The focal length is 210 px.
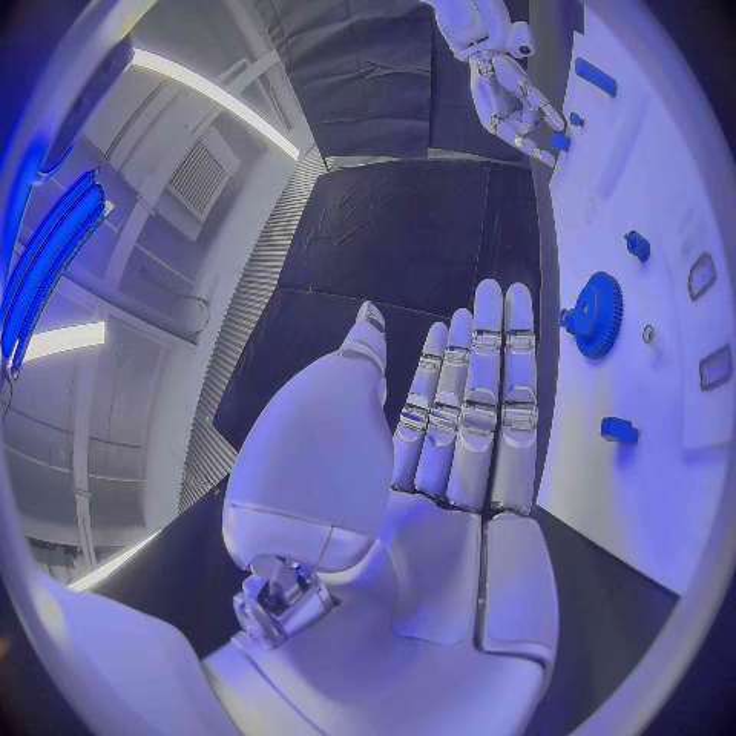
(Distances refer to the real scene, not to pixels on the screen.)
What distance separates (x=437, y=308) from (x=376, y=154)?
101.4 centimetres

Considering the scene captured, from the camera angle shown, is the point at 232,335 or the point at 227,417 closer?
the point at 227,417

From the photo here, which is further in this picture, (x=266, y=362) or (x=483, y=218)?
(x=266, y=362)

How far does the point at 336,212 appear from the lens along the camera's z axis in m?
1.037

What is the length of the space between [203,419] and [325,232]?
1302 millimetres

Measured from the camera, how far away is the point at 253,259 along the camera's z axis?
1316mm

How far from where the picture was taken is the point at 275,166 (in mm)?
1443

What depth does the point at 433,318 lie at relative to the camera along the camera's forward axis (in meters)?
0.734

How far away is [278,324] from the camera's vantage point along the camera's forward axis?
3.314ft

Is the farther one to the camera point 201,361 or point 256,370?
point 201,361

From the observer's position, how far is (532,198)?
641 millimetres

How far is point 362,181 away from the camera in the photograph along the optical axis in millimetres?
1032

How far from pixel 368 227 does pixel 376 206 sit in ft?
0.412

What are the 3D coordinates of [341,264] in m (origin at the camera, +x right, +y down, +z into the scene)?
(-0.149, -0.408, 0.940)

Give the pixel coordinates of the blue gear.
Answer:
[595,315]

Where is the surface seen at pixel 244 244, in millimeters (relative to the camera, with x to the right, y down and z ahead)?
(-1033, -817, 1376)

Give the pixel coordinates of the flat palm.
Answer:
(445, 462)

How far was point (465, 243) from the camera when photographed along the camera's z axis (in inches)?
29.13

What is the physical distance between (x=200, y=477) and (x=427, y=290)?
65.97 inches
